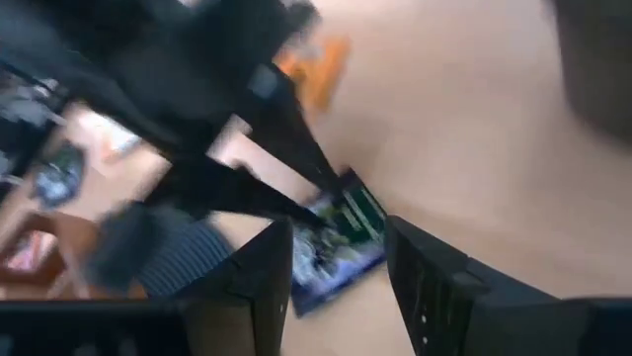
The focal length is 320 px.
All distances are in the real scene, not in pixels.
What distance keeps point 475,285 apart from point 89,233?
12.81 inches

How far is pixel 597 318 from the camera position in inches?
1.39

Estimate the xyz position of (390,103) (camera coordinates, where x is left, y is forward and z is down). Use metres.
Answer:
(-0.051, 0.215, -0.050)

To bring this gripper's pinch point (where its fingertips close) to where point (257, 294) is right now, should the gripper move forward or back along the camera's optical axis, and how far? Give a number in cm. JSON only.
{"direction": "back", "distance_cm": 4.7}

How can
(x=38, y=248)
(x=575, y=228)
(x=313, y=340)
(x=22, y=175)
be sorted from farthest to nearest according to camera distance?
(x=22, y=175) > (x=38, y=248) > (x=313, y=340) > (x=575, y=228)

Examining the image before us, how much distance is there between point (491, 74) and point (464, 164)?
59 millimetres

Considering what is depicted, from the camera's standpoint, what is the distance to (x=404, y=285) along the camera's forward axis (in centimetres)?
9.0

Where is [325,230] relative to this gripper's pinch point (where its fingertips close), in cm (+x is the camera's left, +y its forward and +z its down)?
(0.4, 9.0, 1.4)

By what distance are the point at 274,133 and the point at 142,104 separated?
7.1cm

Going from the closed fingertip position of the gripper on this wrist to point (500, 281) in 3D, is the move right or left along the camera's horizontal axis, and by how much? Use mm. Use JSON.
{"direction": "right", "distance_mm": 26}

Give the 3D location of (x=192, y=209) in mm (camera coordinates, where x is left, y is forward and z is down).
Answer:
(55, 145, 14)

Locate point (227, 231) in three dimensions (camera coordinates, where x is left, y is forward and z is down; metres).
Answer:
(0.066, 0.245, 0.041)

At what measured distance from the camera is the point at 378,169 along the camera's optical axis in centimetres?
19.9

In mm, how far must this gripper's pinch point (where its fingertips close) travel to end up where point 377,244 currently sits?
80

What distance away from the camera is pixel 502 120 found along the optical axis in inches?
6.79

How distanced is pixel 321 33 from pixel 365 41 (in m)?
0.048

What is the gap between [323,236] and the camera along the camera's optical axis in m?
0.198

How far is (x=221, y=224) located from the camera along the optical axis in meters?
0.250

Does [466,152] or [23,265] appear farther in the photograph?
[23,265]

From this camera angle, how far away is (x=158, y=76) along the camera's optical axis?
0.128m

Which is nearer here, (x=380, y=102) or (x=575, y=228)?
(x=575, y=228)

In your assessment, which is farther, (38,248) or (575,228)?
(38,248)

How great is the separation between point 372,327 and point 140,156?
301 millimetres

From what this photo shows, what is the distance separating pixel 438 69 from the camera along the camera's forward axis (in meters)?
0.206

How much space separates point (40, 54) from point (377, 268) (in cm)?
18.3

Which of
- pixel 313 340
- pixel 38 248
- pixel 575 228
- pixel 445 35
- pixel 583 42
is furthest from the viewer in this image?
pixel 38 248

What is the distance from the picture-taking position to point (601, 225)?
133 millimetres
